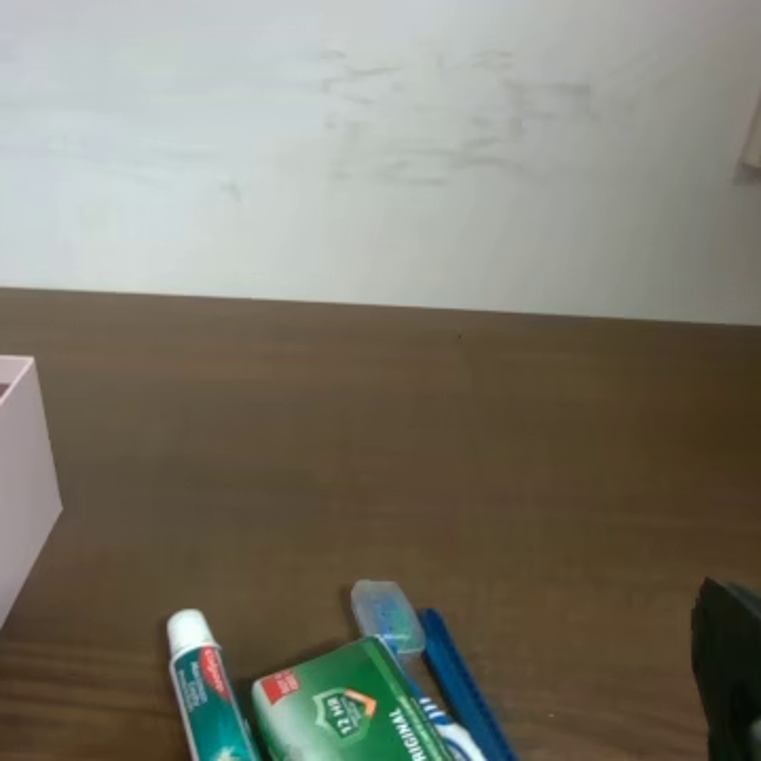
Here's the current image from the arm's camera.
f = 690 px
- What do the fingertips have to move, sideways, up/down and forward/back, to reach the green packet?
a) 0.01 m to the right, 0.13 m down and 0.10 m forward
b) 0.01 m to the right, 0.13 m up and 0.10 m forward
- a)
